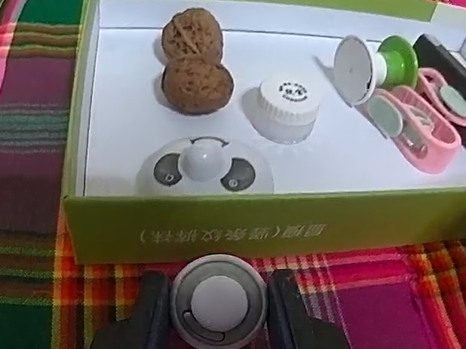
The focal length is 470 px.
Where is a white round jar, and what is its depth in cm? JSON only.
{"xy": [287, 110], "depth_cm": 18.3}
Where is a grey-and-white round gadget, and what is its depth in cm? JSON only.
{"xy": [206, 169], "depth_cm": 14.9}
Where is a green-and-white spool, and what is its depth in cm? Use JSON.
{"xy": [376, 63], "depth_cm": 20.6}
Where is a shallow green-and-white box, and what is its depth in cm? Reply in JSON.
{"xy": [316, 221], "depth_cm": 14.2}
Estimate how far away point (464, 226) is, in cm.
16.3
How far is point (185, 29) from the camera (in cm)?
20.4
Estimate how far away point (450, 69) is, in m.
0.214
